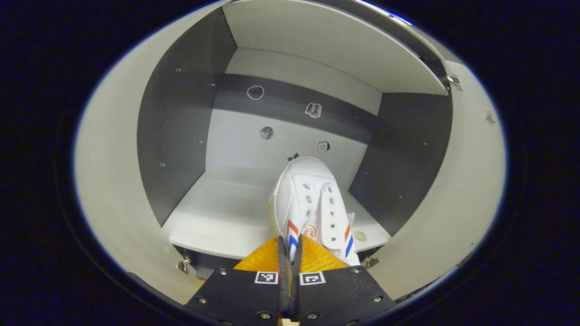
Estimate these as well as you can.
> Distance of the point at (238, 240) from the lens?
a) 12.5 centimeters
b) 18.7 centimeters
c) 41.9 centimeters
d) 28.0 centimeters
b
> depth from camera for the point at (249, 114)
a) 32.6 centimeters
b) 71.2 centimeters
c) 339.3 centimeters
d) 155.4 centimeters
a
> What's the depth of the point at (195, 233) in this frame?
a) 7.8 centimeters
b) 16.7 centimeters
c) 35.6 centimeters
b
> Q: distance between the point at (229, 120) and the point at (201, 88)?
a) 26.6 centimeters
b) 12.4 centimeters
b
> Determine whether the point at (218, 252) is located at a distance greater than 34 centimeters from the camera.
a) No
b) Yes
a
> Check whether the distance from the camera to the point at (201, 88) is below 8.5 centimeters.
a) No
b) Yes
a
